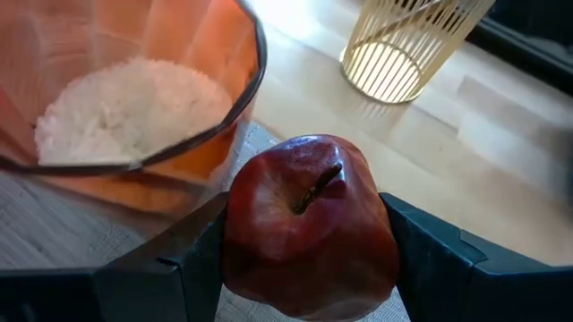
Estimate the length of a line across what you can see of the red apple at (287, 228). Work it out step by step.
True span ≈ 4.9 cm
Endpoints: (225, 228), (390, 228)
Span in the image = 390 − 225 = 165 px
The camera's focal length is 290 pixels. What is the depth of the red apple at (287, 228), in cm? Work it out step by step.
Depth = focal length × true span ÷ span in the image = 290 × 4.9 ÷ 165 = 8.6 cm
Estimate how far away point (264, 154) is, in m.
0.098
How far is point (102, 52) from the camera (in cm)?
11.8
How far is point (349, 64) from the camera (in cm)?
24.0
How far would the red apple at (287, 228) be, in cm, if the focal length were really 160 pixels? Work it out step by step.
Depth = focal length × true span ÷ span in the image = 160 × 4.9 ÷ 165 = 4.8 cm
